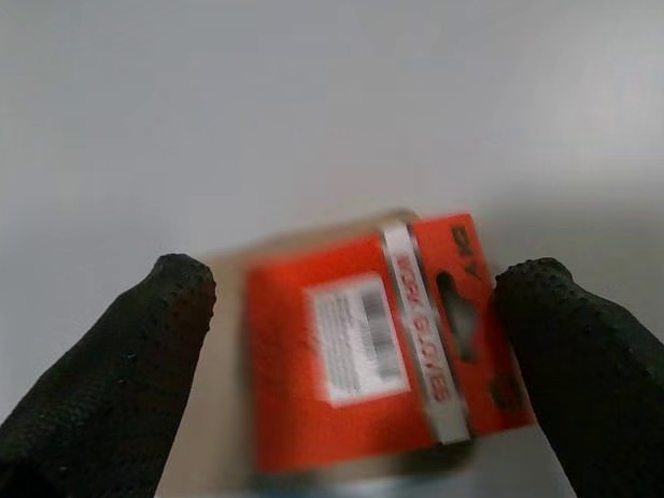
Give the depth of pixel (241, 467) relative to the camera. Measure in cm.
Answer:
11.4 cm
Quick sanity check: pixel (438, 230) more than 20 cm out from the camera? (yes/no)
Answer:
no
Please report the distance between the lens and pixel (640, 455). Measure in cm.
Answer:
5.9 cm
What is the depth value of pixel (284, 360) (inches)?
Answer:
4.5 in
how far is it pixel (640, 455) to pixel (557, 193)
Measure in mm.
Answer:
78 mm
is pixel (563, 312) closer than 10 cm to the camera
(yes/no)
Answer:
yes
